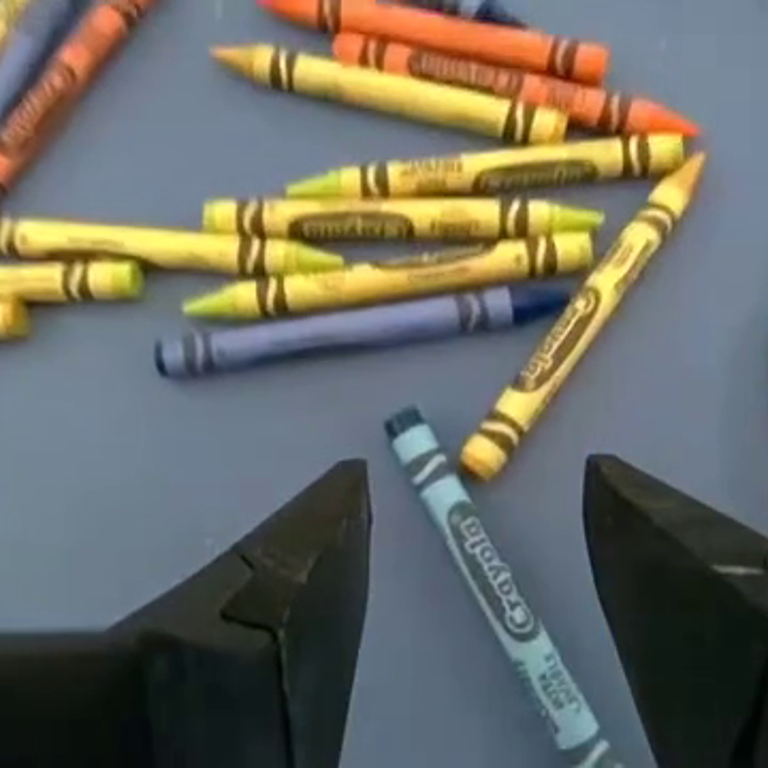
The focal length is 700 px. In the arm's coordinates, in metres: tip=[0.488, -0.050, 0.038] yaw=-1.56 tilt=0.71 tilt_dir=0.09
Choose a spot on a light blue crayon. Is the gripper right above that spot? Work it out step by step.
Light blue crayon: at (478, 560)
Where the gripper would land: (468, 530)
Gap right in the image ≈ 0.002 m
Gap up in the image ≈ -0.006 m
Image right, in the arm's axes = (cos(yaw), sin(yaw)) = (cos(-1.56), sin(-1.56)) = (0.011, -1.000)
Image up, in the arm's axes = (-sin(yaw), cos(yaw)) = (1.000, 0.011)
Move = gap right * image right + gap up * image up = 0.002 * (0.011, -1.000) + (-0.006) * (1.000, 0.011) = (-0.006, -0.002) m
Goal = tip + move = (0.488, -0.050) + (-0.006, -0.002) = (0.482, -0.052) m
Length of the move = sqrt((-0.006)^2 + (-0.002)^2) = 0.006 m
Lined up (within 0.02 m)? 0.006 < 0.02, so yes
